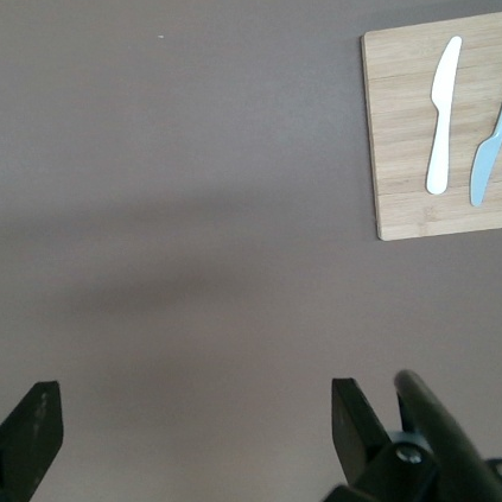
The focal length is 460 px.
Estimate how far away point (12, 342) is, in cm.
60.6
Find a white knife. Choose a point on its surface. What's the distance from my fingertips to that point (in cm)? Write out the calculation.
Where the fingertips would meet: pixel (195, 386), depth ≈ 16.4 cm
White knife: pixel (443, 86), depth ≈ 50.8 cm
Ahead = object depth − fingertip depth = 50.8 − 16.4 = 34.4 cm
Right of the fingertips ≈ 25.3 cm
Down from the fingertips ≈ -20.8 cm
Straight-line distance = √(ahead² + right² + down²) = √(34.4² + 25.3² + (-20.8)²) = 47.5 cm
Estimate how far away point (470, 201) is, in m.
0.527
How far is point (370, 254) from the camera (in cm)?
55.7
